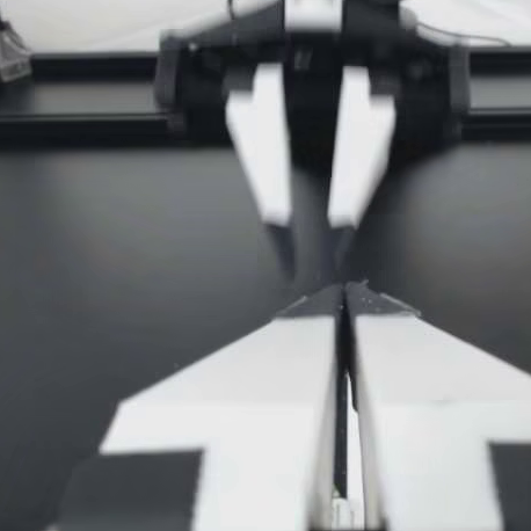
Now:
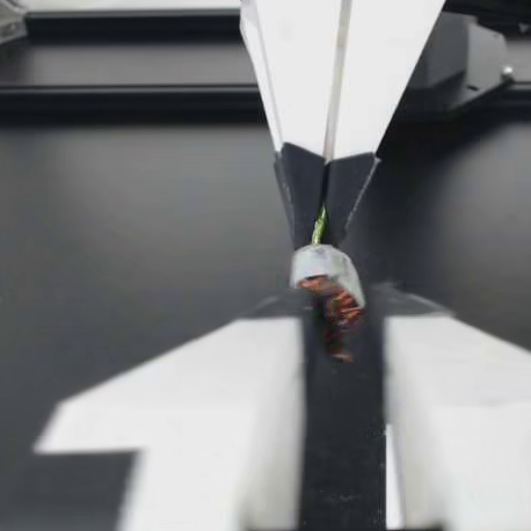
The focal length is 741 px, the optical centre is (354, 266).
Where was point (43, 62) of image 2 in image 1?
[45, 95]
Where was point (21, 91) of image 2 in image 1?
[29, 119]
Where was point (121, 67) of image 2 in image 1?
[116, 100]
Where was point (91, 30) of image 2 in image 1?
[87, 69]
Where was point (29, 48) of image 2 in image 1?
[32, 84]
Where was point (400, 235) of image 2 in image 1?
[365, 233]
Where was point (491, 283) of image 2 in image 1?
[441, 268]
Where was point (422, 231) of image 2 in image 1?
[384, 229]
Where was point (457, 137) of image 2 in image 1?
[413, 155]
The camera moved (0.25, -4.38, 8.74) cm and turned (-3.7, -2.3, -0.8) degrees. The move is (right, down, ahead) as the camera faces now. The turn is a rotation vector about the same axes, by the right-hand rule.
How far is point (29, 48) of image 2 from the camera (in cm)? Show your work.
In image 1: (32, 84)
Lens distortion: small
Without the rotation = (32, 84) rotated by (3.7, 2.3, 0.8) degrees = (64, 32)
Parallax in x = 64 − 29 = 35 px
Pixels from centre = 64 − 354 = -290 px
Depth = (focal length × move right − pixels from centre × move ahead) ÷ parallax = (741 × 0.25 − (-290) × 8.74) ÷ 35 = (185.25 − (-2534.6)) ÷ 35 = 2719.85 ÷ 35 = 77.7 cm
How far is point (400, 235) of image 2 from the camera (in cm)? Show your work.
In image 1: (365, 233)
Lens distortion: small
Without the rotation = (365, 233) rotated by (3.7, 2.3, 0.8) degrees = (396, 185)
Parallax in y = 185 − 235 = -50 px
Pixels from centre = 185 − 266 = -81 px
Depth = (focal length × move down − pixels from centre × move ahead) ÷ parallax = (741 × (-4.38) − (-81) × 8.74) ÷ (-50) = (-3245.58 − (-707.94)) ÷ (-50) = -2537.64 ÷ (-50) = 50.8 cm
